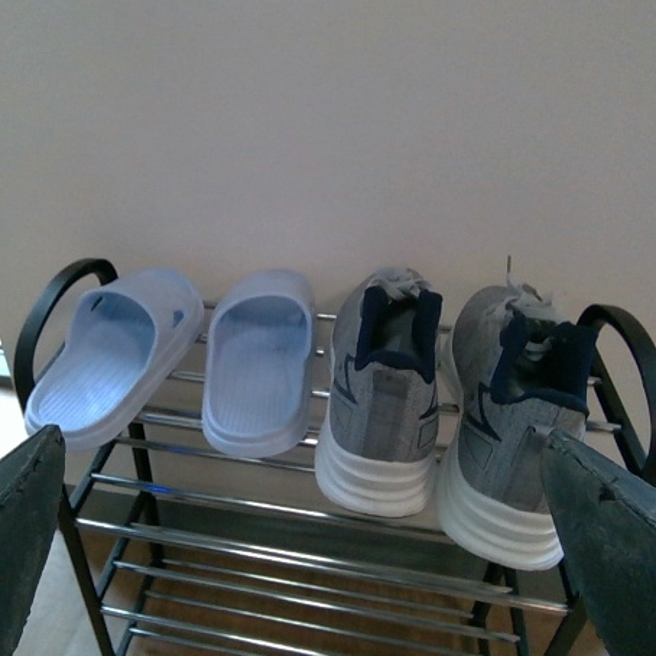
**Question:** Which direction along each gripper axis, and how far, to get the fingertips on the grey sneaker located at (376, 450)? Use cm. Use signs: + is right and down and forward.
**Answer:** (6.6, 18.3, 19.4)

